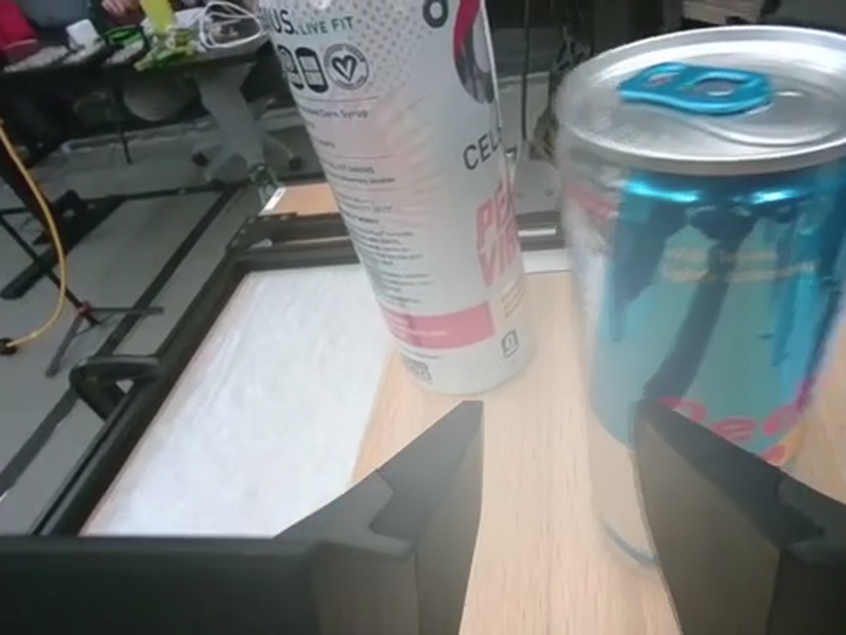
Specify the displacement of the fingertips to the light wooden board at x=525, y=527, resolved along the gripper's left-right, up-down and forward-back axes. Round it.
Left: 0 cm, down: 7 cm and forward: 5 cm.

